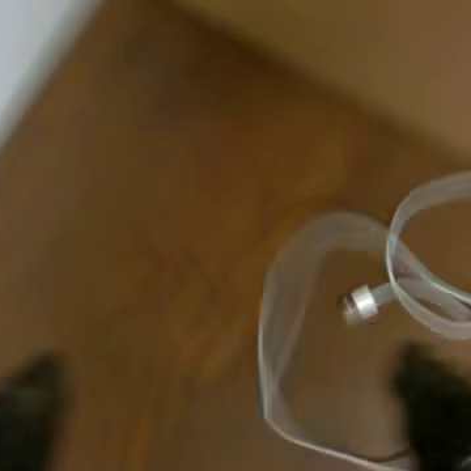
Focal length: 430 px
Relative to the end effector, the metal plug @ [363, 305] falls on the right.
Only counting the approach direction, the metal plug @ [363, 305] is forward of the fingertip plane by 222 millimetres.
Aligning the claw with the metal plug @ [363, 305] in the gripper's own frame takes 119 millimetres to the right and 127 millimetres down.
